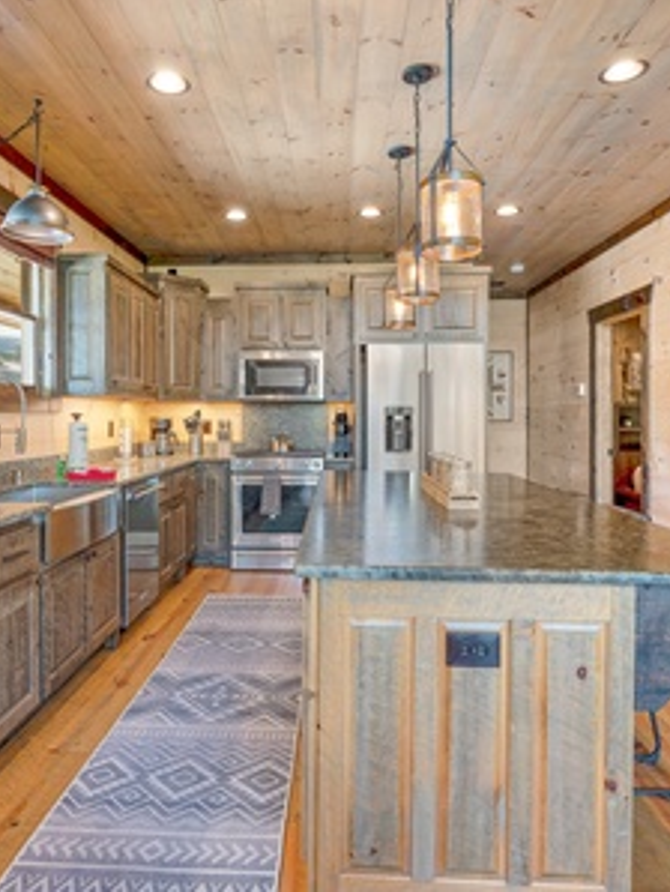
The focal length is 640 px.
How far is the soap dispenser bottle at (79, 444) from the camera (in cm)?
381.3
